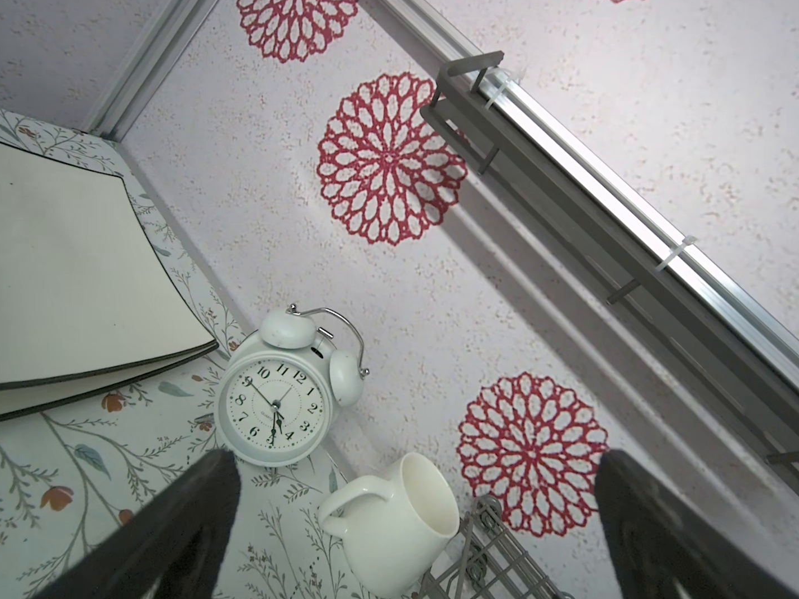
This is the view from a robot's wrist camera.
1. Seen from the wrist camera, if the white alarm clock were carried over to a box held by the gripper, which way would the white alarm clock move, left or right?
(A) left
(B) right
(B) right
2. Reading the photo row by row from the bottom, which of the white alarm clock or the white mug would you reach first?
(A) the white alarm clock
(B) the white mug
(B) the white mug
3. If pixel rows were numbered from the bottom of the photo upward, which of the white mug or the white alarm clock would sit on a higher-numbered row?
(A) the white mug
(B) the white alarm clock
(B) the white alarm clock
